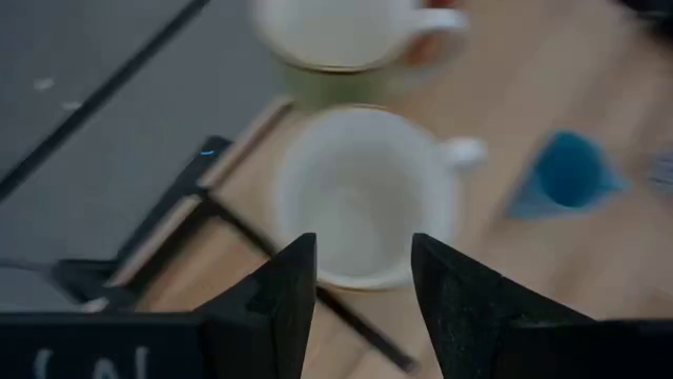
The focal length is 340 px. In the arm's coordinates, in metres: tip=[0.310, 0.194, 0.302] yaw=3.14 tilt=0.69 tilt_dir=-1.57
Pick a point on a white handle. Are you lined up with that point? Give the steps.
White handle: pixel (433, 20)
Where the gripper would land if lowered vertically: (350, 296)
Error right in the image ≈ 0.048 m
Error up in the image ≈ 0.151 m
Image right, in the arm's axes = (cos(yaw), sin(yaw)) = (cos(3.14), sin(3.14)) = (-1.000, 0.002)
Image up, in the arm's axes = (-sin(yaw), cos(yaw)) = (-0.002, -1.000)
Move = error right * image right + error up * image up = 0.048 * (-1.000, 0.002) + 0.151 * (-0.002, -1.000) = (-0.048, -0.151) m
New position = tip + move = (0.310, 0.194) + (-0.048, -0.151) = (0.262, 0.043) m
Distance to move = sqrt((-0.048)^2 + (-0.151)^2) = 0.158 m
Lined up (within 0.02 m)? 0.158 >= 0.02, so no
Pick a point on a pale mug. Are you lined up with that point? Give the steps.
Pale mug: pixel (340, 41)
Where the gripper would land if lowered vertically: (350, 296)
Error right in the image ≈ -0.010 m
Error up in the image ≈ 0.123 m
Image right, in the arm's axes = (cos(yaw), sin(yaw)) = (cos(3.14), sin(3.14)) = (-1.000, 0.002)
Image up, in the arm's axes = (-sin(yaw), cos(yaw)) = (-0.002, -1.000)
Move = error right * image right + error up * image up = -0.010 * (-1.000, 0.002) + 0.123 * (-0.002, -1.000) = (0.010, -0.123) m
New position = tip + move = (0.310, 0.194) + (0.010, -0.123) = (0.320, 0.071) m
Distance to move = sqrt(0.010^2 + (-0.123)^2) = 0.123 m
Lined up (within 0.02 m)? 0.123 >= 0.02, so no
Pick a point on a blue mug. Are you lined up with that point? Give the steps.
Blue mug: pixel (573, 179)
Where the gripper would land if lowered vertically: (350, 296)
Error right in the image ≈ 0.253 m
Error up in the image ≈ 0.122 m
Image right, in the arm's axes = (cos(yaw), sin(yaw)) = (cos(3.14), sin(3.14)) = (-1.000, 0.002)
Image up, in the arm's axes = (-sin(yaw), cos(yaw)) = (-0.002, -1.000)
Move = error right * image right + error up * image up = 0.253 * (-1.000, 0.002) + 0.122 * (-0.002, -1.000) = (-0.253, -0.121) m
New position = tip + move = (0.310, 0.194) + (-0.253, -0.121) = (0.057, 0.073) m
Distance to move = sqrt((-0.253)^2 + (-0.121)^2) = 0.280 m
Lined up (within 0.02 m)? 0.280 >= 0.02, so no
